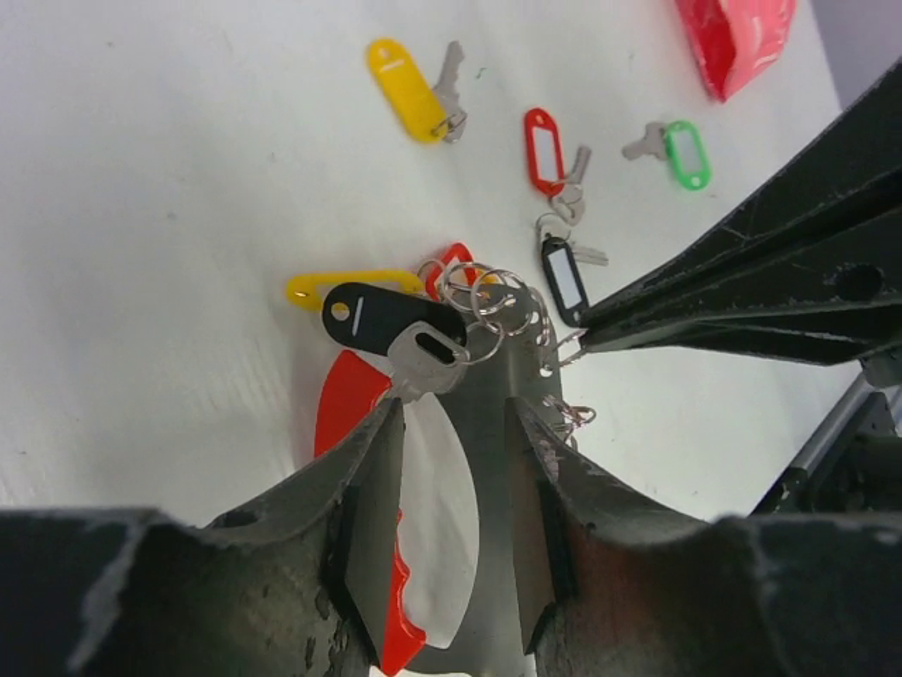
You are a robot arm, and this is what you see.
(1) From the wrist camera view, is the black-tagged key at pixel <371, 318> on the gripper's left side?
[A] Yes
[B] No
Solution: [A] Yes
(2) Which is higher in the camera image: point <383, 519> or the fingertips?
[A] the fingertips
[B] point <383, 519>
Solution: [A] the fingertips
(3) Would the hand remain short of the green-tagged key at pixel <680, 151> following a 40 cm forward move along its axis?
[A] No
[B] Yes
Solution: [A] No
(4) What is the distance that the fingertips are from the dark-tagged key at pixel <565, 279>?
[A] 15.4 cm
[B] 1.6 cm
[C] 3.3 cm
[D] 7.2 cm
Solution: [A] 15.4 cm
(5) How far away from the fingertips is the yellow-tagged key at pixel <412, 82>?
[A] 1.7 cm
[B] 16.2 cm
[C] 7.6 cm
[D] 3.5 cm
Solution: [B] 16.2 cm
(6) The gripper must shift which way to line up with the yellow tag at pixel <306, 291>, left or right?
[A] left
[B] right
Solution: [A] left
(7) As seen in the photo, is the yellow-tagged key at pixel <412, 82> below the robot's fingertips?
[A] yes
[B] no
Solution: [B] no
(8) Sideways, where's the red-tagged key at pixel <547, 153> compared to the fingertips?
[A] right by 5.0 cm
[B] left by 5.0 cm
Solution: [A] right by 5.0 cm
